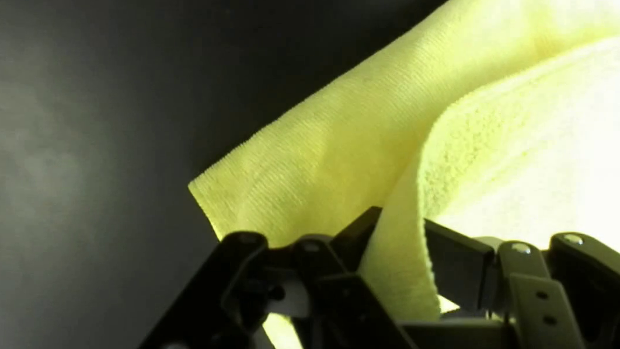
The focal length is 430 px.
At what distance from the camera does the spot at pixel (502, 296) appear?

Approx. 9.6 cm.

At what distance from the camera does the spot at pixel (41, 0) appear?

Approx. 19.7 cm.

At what distance from the camera does the spot at pixel (65, 143) appear?

Approx. 22.2 cm.

At what distance from the camera does the spot at pixel (205, 31) appear?

Approx. 20.6 cm.

At what distance from the camera does the spot at pixel (139, 200) appear?

Approx. 23.9 cm.

